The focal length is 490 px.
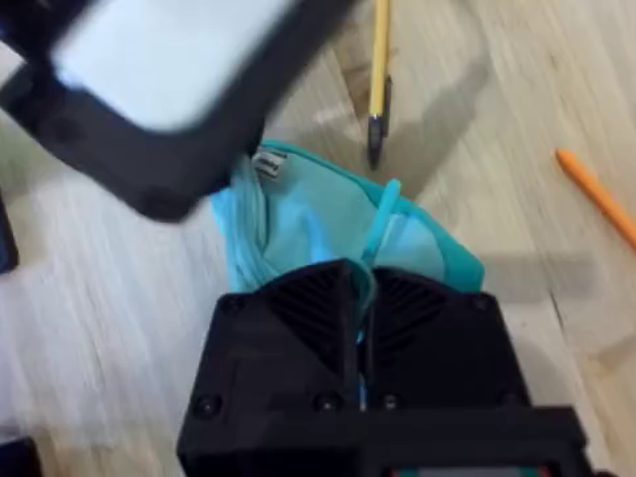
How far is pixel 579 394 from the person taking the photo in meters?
0.328

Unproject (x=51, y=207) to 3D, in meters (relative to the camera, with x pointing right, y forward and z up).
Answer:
(-0.210, 0.398, 0.025)

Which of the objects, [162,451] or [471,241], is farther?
[162,451]

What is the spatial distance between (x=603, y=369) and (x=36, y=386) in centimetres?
42.5

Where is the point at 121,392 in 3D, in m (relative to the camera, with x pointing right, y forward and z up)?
(-0.150, 0.386, -0.119)

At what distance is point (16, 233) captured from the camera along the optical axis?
40.3 cm

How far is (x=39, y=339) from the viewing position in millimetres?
398

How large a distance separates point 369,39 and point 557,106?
145 mm

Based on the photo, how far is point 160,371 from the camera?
0.381 meters

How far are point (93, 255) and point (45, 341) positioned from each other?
0.078 meters

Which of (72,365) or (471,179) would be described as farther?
(72,365)

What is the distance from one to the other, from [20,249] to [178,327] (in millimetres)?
144

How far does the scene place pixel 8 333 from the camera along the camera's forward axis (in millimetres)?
403

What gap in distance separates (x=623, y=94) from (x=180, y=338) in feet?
1.209

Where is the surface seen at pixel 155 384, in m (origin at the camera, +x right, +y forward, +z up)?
(-0.123, 0.381, -0.112)

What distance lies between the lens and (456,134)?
345mm

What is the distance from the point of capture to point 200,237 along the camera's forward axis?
0.377 metres

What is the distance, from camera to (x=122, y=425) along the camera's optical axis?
1.263ft

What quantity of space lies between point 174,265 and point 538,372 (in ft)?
0.916

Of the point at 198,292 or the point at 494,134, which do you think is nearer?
the point at 494,134

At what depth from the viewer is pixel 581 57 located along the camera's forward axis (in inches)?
13.01
